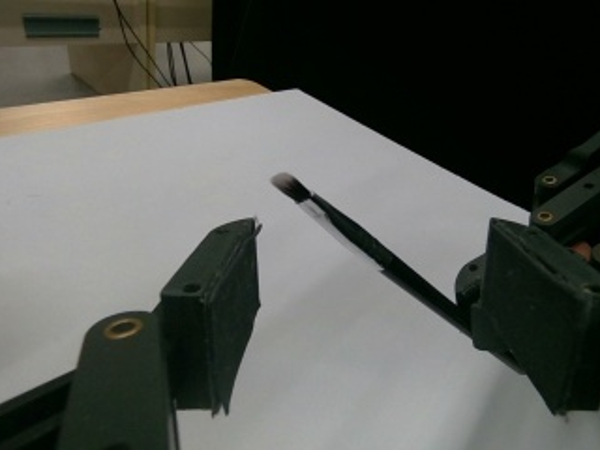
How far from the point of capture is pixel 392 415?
0.22 meters

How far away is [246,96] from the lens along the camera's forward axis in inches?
23.44

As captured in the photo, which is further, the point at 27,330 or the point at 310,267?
the point at 310,267

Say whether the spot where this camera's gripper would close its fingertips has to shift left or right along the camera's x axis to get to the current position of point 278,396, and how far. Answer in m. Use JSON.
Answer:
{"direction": "left", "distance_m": 0.029}

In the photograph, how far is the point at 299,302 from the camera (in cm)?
27.5

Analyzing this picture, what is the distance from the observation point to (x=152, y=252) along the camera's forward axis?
288mm

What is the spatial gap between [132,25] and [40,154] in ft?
4.34

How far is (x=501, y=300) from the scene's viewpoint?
11.0cm

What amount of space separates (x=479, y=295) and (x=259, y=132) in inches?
14.99

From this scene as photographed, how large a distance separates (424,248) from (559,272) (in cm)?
28.4

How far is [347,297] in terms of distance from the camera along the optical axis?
0.945 ft

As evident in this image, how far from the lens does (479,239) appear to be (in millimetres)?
382

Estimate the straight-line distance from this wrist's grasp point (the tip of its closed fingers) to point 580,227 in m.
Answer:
0.09

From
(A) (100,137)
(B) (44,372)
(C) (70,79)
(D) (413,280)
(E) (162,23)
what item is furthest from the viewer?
(C) (70,79)

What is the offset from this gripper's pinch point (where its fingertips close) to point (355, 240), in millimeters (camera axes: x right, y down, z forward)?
(-5, -4, -18)

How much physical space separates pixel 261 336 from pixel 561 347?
0.19 meters

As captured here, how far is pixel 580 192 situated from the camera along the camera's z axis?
0.14m

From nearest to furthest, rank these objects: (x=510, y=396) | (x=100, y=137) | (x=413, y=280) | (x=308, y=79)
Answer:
(x=413, y=280) → (x=510, y=396) → (x=100, y=137) → (x=308, y=79)

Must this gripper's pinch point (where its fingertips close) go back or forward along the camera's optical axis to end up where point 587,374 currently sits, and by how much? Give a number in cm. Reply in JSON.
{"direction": "back", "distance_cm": 4.2}

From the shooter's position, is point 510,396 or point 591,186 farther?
point 510,396

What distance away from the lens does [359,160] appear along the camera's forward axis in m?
0.46

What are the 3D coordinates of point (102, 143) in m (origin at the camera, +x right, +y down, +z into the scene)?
(-0.179, -0.074, 0.383)

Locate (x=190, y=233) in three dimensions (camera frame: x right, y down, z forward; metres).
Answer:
(-0.081, 0.006, 0.310)

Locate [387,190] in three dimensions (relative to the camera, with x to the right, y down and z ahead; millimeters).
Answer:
(92, -36, 422)

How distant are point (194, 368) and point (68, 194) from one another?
29.8 centimetres

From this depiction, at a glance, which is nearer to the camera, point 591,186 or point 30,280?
point 591,186

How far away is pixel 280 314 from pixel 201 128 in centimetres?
26.1
